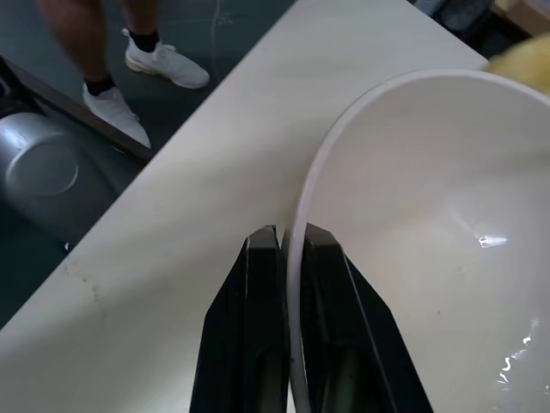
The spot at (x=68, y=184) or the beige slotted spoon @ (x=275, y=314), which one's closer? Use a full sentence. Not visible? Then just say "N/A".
N/A
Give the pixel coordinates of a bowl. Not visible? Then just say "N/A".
(x=429, y=215)
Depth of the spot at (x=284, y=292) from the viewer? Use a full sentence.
The spot at (x=284, y=292) sits 7.1cm from the camera.
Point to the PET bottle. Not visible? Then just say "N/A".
N/A
